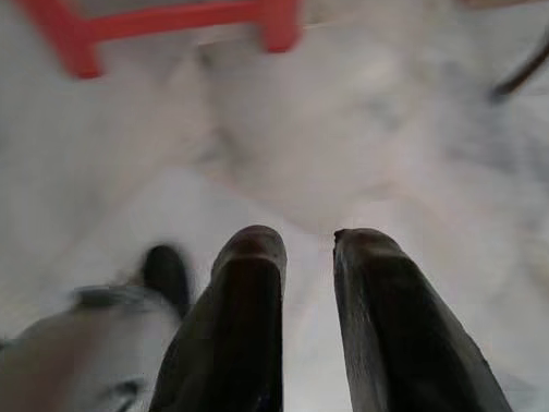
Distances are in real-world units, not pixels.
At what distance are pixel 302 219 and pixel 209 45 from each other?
0.929 ft

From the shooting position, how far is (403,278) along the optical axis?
0.229 feet

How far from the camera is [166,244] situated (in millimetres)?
623

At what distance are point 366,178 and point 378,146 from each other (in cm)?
5.2

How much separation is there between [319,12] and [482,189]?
14.92 inches

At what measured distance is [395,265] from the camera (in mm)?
73

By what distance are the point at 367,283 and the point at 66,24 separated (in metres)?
0.506

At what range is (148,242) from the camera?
2.039 feet

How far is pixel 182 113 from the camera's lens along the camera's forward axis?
62.7 cm

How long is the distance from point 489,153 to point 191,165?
1.562 feet

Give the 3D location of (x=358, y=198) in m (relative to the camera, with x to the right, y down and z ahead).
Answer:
(0.125, -0.011, 0.652)

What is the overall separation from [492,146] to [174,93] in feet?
1.668

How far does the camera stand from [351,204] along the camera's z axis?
0.650 meters

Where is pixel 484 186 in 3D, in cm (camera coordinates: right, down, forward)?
(34.0, -3.1, 70.6)

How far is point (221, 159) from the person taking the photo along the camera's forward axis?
63.2cm

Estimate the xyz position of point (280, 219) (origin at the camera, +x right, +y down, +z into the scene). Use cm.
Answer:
(0.9, 1.9, 63.8)

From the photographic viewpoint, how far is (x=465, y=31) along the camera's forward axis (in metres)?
0.712

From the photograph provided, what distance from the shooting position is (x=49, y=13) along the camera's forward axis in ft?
1.434
